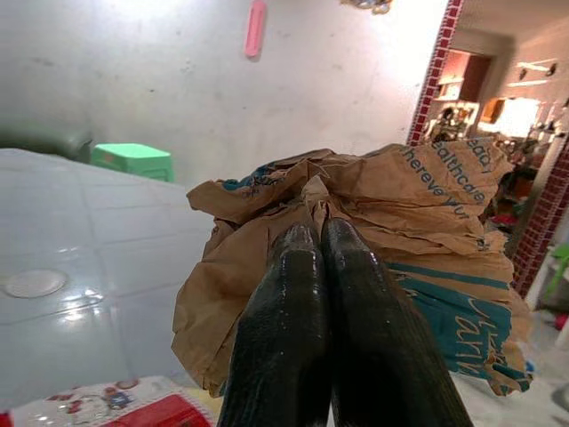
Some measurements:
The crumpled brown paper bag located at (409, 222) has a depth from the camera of 12.6 cm.
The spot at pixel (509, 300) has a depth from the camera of 11.6 cm.
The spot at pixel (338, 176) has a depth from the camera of 13.0 cm.
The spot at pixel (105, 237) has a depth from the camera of 42.9 cm.
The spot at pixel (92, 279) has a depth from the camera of 33.9 cm.
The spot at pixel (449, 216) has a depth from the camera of 12.3 cm.
